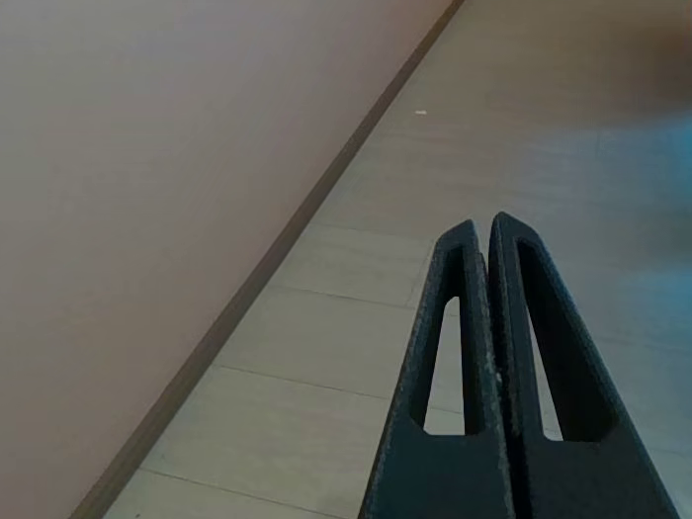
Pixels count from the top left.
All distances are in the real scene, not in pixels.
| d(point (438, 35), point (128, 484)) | 1.6 m |
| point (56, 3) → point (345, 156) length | 0.8 m |
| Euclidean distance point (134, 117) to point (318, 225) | 0.5 m |
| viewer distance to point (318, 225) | 1.3 m |
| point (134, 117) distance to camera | 0.8 m |
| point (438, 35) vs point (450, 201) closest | point (450, 201) |
